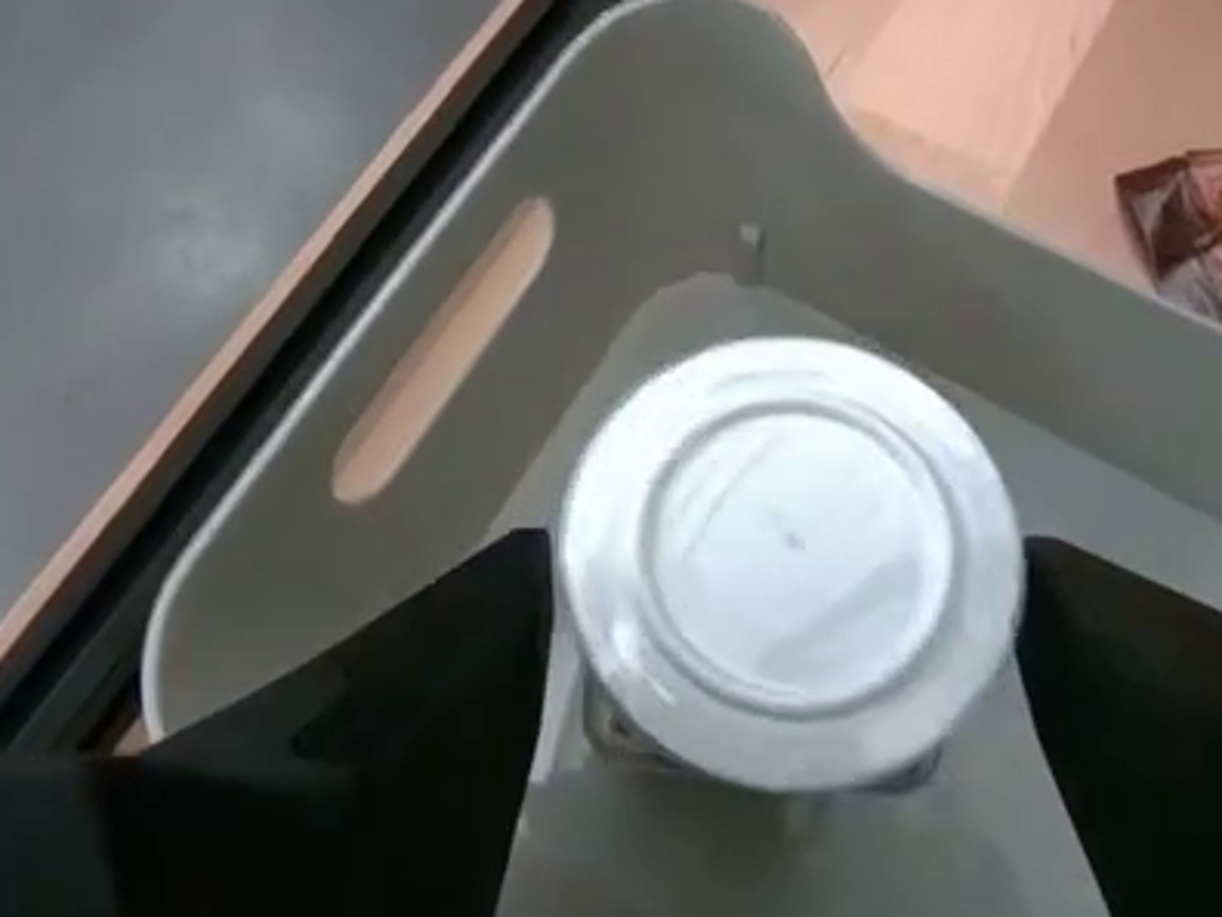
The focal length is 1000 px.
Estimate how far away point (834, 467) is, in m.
0.10
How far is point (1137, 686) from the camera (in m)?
0.08
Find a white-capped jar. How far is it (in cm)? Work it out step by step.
Position in the image: (791, 535)
Opposite edges: (560, 563), (1019, 563)
Size in pixels = 1019 - 560 = 459 px
True size: about 4.5 cm
Distance = focal length * true size / size in pixels = 1000 * 4.5 / 459 = 9.8 cm
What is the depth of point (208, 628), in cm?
13.1
